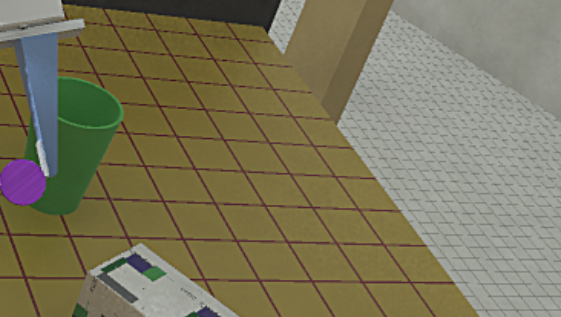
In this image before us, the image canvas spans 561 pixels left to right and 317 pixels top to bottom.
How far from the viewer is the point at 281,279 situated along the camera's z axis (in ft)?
3.685

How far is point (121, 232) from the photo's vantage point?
109.4 centimetres

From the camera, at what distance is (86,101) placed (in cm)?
108.8

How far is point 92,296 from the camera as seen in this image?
0.911 metres

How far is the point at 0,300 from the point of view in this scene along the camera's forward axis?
0.960 meters
